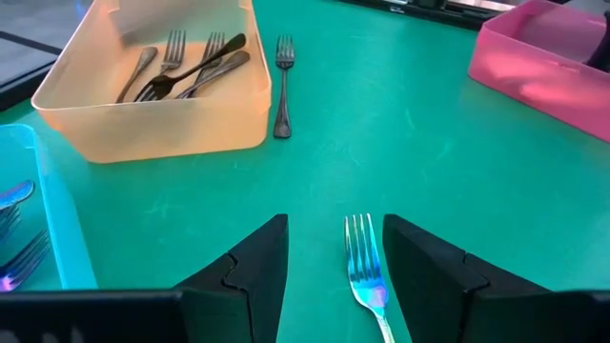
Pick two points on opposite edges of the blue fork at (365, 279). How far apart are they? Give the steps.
Physical span ≈ 2.4 cm
Edge pixels: (350, 284), (381, 276)
Span in pixels = √((381 − 350)² + (284 − 276)²) = 32 px
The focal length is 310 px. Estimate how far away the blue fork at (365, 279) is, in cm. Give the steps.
Depth = focal length × physical span ÷ span in pixels = 310 × 2.4 ÷ 32 = 23.2 cm
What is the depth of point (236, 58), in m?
0.407
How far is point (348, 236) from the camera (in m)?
0.245
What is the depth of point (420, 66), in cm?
44.2
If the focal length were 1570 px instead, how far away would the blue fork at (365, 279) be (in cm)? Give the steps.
Depth = focal length × physical span ÷ span in pixels = 1570 × 2.4 ÷ 32 = 117.8 cm
